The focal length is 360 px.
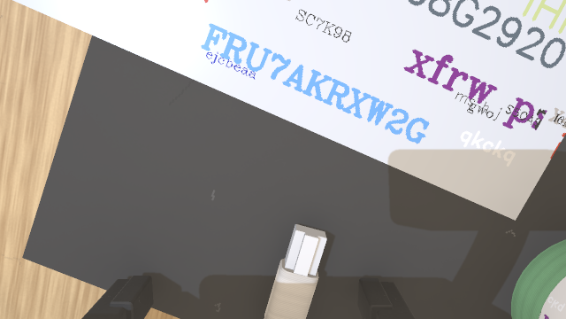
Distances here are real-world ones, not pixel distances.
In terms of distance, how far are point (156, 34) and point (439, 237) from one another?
0.127 metres

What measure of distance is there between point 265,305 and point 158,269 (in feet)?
0.145

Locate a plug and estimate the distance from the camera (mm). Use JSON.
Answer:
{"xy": [296, 275], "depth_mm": 128}

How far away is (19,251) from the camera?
140 millimetres

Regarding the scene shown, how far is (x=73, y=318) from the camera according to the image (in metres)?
0.145

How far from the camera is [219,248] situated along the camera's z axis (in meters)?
0.138

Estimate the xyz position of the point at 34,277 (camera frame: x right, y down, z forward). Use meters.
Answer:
(-0.098, 0.047, 0.141)

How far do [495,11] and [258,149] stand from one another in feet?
0.308

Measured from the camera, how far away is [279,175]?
0.133 metres

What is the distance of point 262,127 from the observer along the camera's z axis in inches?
5.10

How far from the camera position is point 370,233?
0.137m

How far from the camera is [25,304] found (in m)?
0.144

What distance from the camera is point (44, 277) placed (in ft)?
0.464

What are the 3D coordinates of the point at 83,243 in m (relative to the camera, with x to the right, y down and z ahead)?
(-0.077, 0.032, 0.138)
